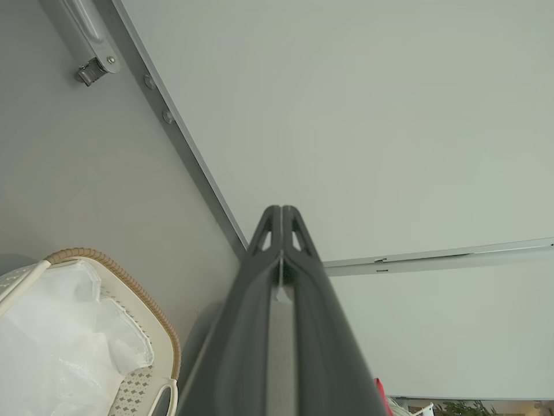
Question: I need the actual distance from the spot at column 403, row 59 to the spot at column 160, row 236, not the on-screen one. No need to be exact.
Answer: Roughly 677 millimetres.

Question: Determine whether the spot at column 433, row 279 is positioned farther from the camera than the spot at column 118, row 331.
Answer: yes

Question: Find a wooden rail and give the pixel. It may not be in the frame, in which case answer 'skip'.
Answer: skip

